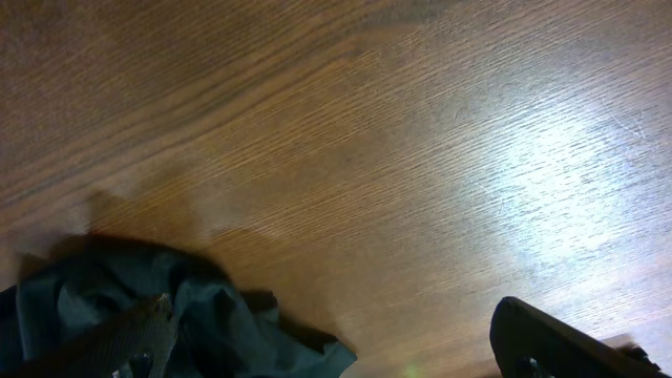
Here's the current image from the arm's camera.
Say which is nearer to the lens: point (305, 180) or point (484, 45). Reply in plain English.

Point (484, 45) is nearer.

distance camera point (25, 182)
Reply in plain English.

About 22.5 cm from the camera.

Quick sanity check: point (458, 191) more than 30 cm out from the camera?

Nope

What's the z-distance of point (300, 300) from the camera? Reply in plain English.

Around 26.8 cm.

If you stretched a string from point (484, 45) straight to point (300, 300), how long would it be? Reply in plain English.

It's about 21.5 cm.

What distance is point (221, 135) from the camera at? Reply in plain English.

Its depth is about 20.8 cm.

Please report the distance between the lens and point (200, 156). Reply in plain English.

Around 21.4 cm.

